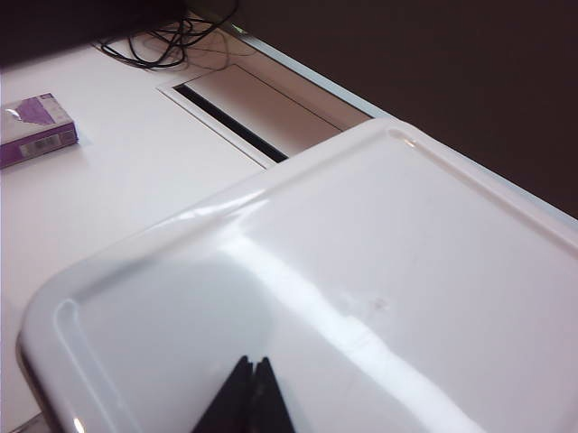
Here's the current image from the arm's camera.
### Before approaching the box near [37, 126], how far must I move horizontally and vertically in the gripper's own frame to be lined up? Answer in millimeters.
left by 218 mm; down by 39 mm

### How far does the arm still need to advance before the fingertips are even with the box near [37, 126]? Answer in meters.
roughly 0.275 m

